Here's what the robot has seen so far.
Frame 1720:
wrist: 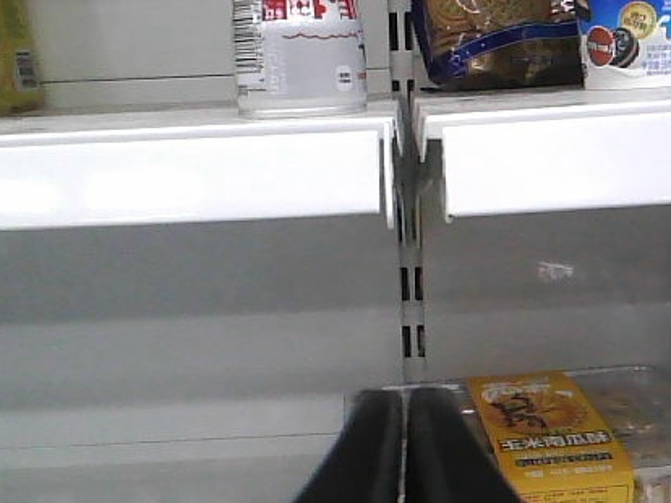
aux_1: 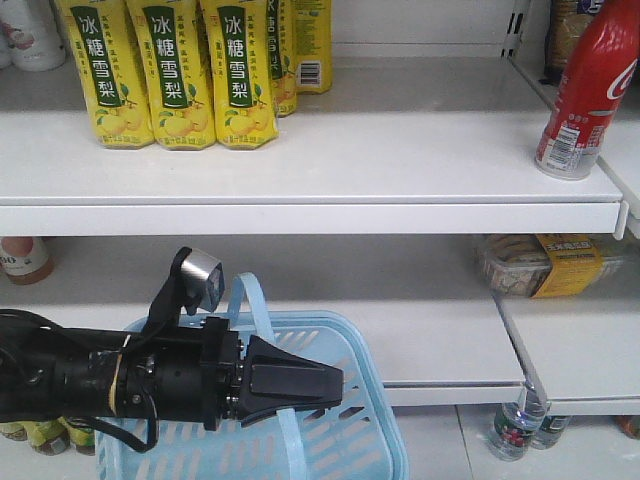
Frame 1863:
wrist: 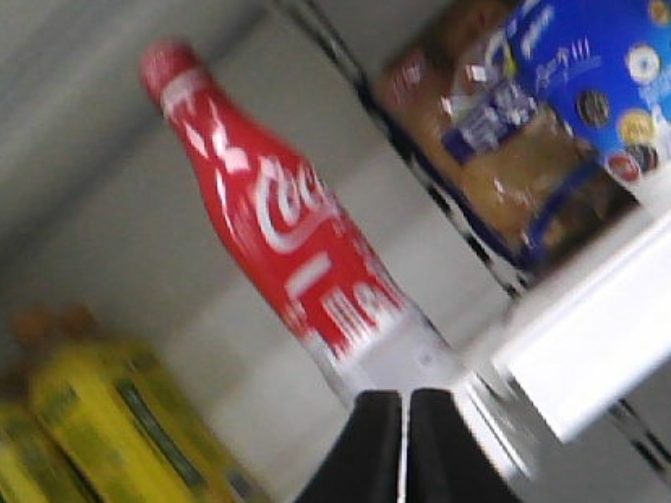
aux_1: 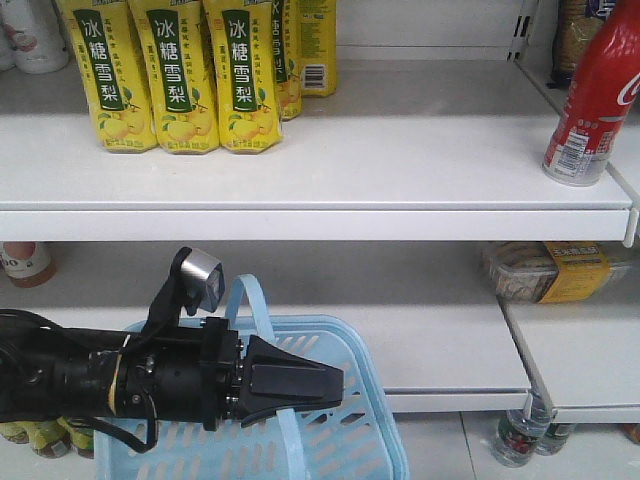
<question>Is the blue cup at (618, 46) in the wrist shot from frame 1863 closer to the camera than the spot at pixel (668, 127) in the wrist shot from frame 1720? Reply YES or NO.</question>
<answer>NO</answer>
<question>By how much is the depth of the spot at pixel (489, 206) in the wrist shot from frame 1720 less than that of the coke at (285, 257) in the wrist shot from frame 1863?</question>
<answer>8.2 cm</answer>
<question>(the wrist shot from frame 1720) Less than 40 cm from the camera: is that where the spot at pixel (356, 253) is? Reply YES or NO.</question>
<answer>NO</answer>
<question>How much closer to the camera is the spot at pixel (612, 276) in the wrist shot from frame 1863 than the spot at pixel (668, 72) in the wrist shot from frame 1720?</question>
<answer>16.0 cm</answer>
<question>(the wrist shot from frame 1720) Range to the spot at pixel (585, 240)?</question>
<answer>About 61.5 cm</answer>
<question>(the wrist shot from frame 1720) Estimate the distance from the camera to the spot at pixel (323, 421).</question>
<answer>About 66.5 cm</answer>
